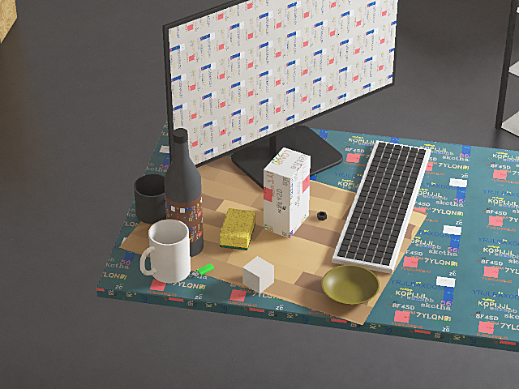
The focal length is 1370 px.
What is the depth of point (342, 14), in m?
3.019
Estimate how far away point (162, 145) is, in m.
3.217
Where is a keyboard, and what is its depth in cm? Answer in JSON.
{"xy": [382, 207], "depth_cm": 300.7}
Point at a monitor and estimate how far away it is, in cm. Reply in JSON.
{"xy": [273, 75], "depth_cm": 299.3}
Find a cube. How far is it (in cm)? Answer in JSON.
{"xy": [258, 275], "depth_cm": 279.5}
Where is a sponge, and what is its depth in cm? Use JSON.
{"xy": [238, 229], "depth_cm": 292.3}
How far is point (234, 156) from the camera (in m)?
3.164
